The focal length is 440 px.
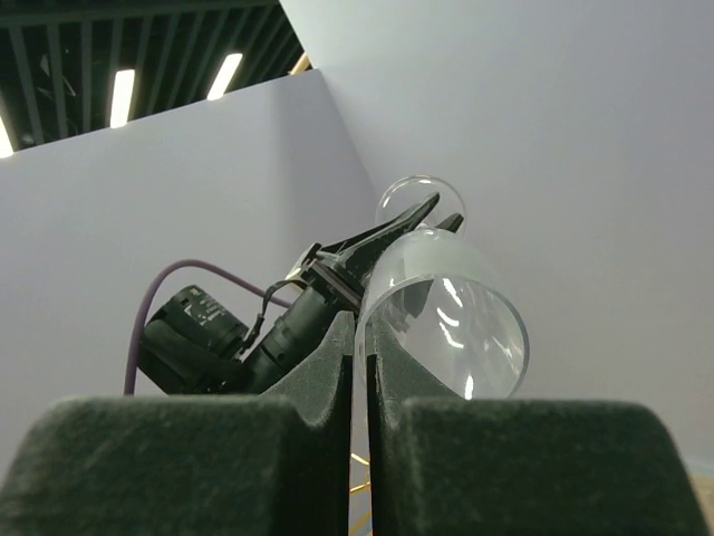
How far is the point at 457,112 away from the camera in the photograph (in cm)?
75.7

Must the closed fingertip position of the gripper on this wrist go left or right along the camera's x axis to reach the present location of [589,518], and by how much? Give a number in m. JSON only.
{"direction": "right", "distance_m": 0.017}

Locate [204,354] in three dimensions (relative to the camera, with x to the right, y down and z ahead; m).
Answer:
(-0.111, 0.056, 0.303)

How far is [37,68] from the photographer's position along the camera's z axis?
2265mm

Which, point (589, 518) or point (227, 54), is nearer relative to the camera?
point (589, 518)

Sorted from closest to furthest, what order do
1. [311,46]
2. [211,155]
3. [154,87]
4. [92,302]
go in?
[92,302], [211,155], [311,46], [154,87]

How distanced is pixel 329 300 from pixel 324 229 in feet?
2.16

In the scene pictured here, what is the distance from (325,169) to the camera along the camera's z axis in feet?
3.18

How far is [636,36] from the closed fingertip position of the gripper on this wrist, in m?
0.57

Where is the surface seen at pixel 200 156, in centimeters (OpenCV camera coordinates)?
(-32.0, -22.8, 85.1)

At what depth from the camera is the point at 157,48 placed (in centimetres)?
251.4

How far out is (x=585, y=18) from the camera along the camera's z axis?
21.61 inches

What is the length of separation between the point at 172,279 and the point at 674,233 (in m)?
0.80

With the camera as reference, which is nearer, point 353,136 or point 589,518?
point 589,518

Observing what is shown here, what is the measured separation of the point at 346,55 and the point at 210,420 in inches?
39.14

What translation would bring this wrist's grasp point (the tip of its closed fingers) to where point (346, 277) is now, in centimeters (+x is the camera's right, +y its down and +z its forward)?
(-1.1, -1.3, 15.5)

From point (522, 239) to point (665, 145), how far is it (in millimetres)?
267

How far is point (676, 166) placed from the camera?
1.772ft

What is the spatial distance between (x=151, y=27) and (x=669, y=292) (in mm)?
2688

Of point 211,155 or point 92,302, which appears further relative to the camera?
point 211,155

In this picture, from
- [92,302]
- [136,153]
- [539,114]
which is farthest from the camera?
[136,153]

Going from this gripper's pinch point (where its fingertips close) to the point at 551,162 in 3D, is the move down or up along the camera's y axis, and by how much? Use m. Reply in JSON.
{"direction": "up", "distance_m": 0.186}

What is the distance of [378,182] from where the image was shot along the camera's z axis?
1008 millimetres

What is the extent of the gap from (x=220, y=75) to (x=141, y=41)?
0.73 m

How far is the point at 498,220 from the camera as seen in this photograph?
79.2 centimetres

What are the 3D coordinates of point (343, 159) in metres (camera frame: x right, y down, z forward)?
(-0.048, -0.259, 0.990)

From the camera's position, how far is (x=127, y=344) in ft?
2.49
